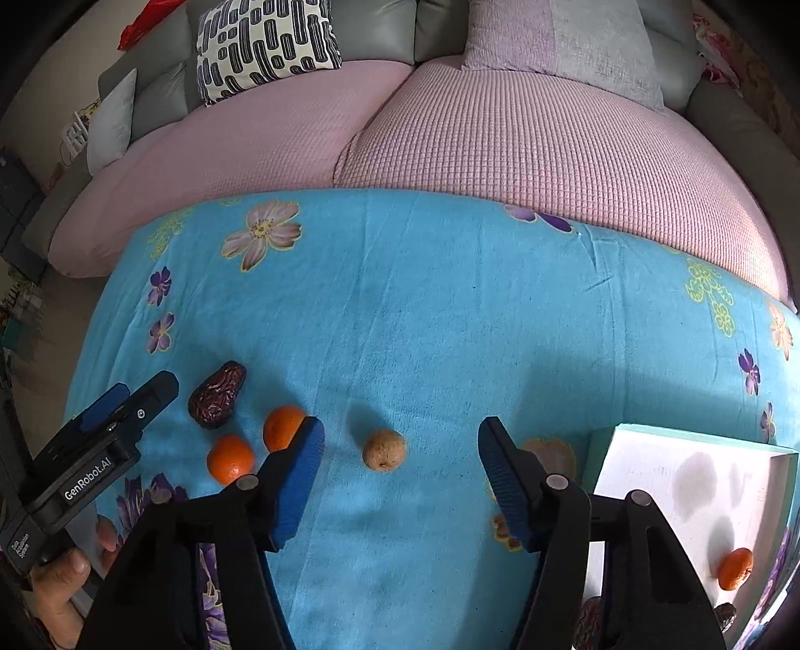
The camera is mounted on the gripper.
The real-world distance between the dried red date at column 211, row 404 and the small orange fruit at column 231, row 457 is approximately 1.7 inches.
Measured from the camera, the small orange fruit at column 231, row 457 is 6.5 inches away.
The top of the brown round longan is 0.7 inches above the table.
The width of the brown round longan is 1.0 inches.
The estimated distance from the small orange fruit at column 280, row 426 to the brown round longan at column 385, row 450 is 2.5 inches.
